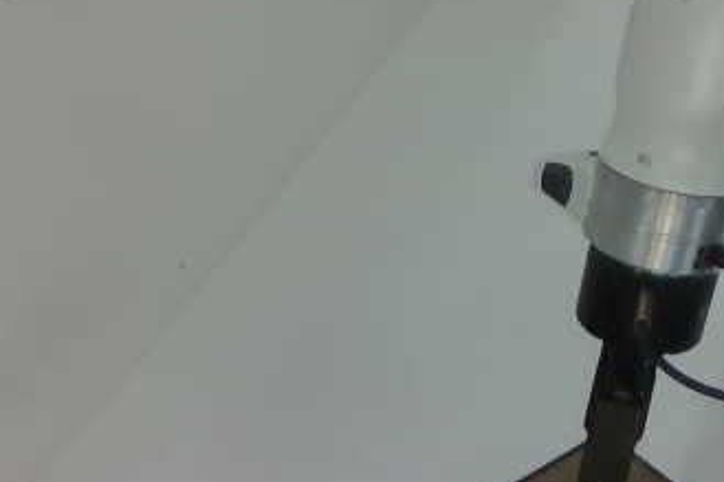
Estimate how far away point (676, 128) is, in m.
0.681
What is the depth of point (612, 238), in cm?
71.9
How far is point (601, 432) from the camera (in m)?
0.731
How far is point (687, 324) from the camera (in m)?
0.740
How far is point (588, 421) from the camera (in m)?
0.768
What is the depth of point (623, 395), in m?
0.733
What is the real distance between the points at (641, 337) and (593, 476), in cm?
8.1
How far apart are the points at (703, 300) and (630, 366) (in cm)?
5.4
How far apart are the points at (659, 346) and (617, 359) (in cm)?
2.4
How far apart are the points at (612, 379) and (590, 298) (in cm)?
4.7
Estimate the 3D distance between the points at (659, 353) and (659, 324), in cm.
1.9
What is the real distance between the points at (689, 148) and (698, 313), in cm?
10.4
